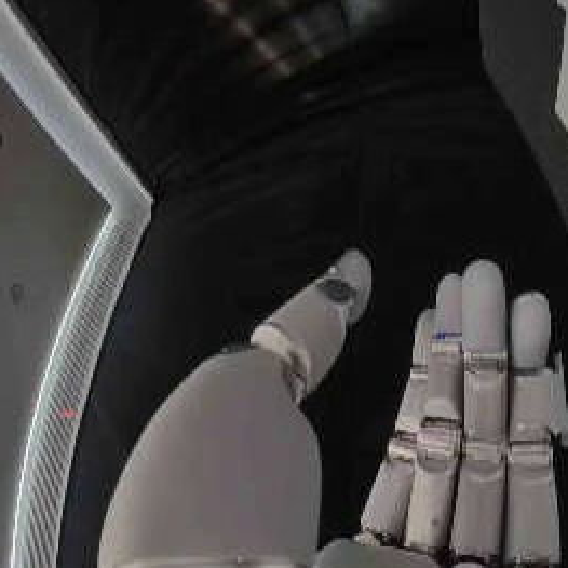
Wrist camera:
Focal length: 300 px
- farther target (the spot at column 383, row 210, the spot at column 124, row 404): spot at column 124, row 404
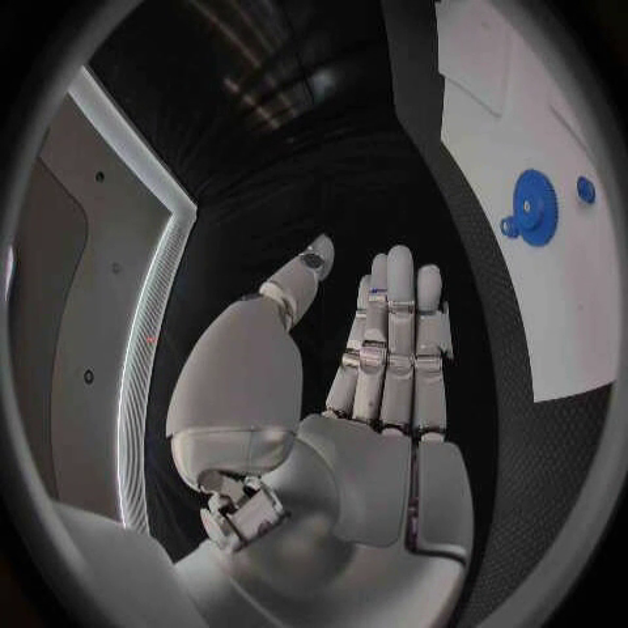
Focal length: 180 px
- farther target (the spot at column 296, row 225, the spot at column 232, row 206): spot at column 232, row 206
